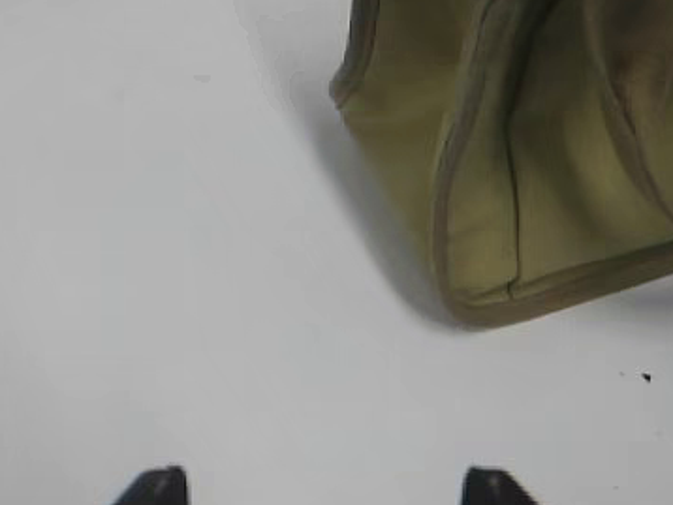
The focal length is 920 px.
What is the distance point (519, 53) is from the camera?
32.5cm

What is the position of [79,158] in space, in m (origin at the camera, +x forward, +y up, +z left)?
(0.462, 0.047, 0.129)

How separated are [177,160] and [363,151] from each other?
9.4 cm

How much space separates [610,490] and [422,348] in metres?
0.094

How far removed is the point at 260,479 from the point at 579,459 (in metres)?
0.126

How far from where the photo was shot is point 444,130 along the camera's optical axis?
34.2 centimetres

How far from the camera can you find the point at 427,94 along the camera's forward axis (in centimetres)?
41.1

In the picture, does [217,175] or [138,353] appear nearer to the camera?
[138,353]

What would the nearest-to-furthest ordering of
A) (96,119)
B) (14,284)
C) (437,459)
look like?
(437,459)
(14,284)
(96,119)

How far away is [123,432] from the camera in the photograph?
14.49 inches

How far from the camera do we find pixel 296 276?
42.0 cm

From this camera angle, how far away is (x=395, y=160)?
429 mm

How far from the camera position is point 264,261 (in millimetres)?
425

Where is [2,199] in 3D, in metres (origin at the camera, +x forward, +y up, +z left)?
(0.444, 0.025, 0.161)

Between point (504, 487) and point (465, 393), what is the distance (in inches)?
10.88

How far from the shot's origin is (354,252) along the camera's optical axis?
42.9 centimetres

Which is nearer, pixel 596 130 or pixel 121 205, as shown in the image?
pixel 596 130

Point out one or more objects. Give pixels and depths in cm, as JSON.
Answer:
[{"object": "yellow bag", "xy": [606, 79], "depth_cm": 31.9}]
